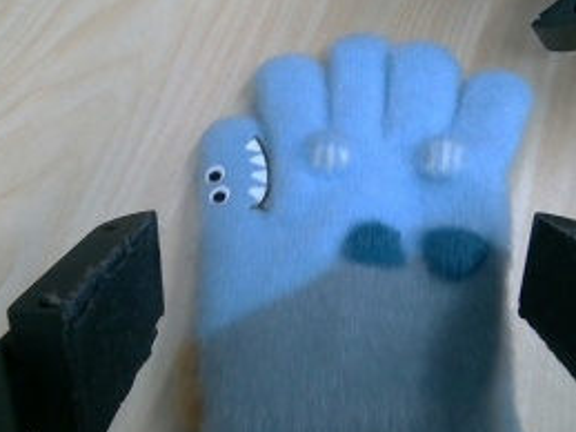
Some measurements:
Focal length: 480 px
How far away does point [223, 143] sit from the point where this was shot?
131 mm
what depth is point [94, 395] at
69 mm
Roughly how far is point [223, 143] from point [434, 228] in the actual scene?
59 mm
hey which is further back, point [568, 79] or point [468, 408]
Point [568, 79]
